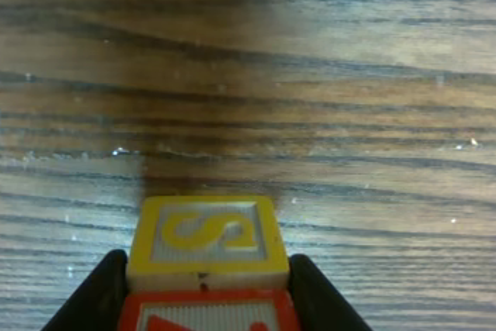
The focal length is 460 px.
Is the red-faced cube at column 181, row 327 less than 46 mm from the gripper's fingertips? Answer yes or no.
yes
